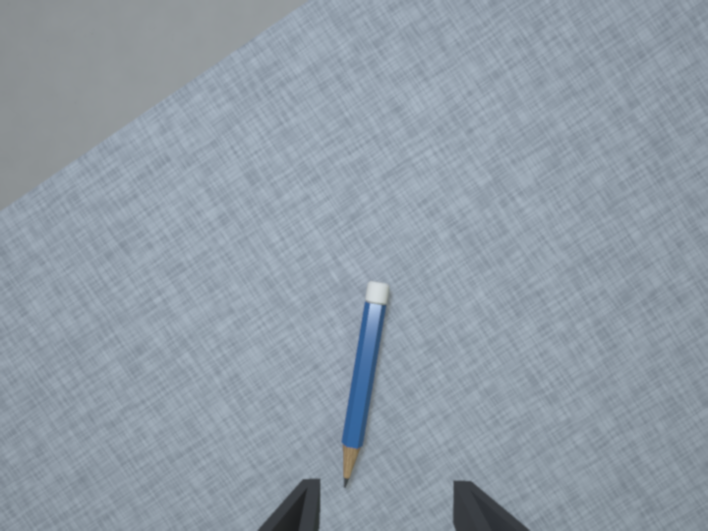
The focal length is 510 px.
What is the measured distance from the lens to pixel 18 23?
3.628 ft

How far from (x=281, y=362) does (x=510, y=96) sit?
15.5 centimetres

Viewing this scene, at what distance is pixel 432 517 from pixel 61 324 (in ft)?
0.619

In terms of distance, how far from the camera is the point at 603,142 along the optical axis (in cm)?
22.3

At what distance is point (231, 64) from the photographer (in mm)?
225

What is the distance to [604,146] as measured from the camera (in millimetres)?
223

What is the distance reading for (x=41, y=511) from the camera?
0.234 m

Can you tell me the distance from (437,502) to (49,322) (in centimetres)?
19.3

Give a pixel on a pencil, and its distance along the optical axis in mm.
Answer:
[363,374], 220 mm

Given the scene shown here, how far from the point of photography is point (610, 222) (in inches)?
8.84

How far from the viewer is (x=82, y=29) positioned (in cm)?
110.4

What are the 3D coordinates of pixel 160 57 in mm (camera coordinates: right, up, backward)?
(-417, 449, -1103)

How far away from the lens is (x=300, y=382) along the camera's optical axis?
0.229m

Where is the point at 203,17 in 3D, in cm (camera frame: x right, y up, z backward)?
(-32.5, 53.4, -109.9)

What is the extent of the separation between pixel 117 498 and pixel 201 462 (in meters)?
0.042
